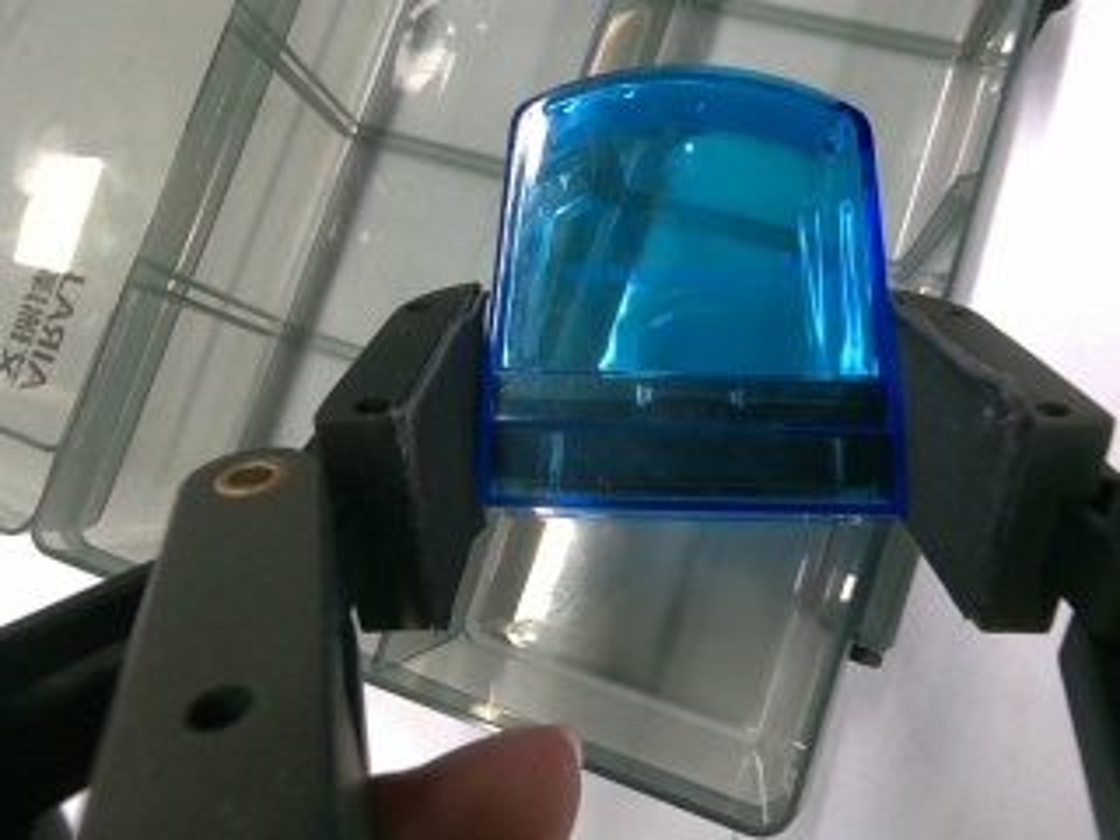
Question: Does the small translucent blue plastic case located at (747, 288) fit in 12 centimetres of space side to side?
Answer: Yes.

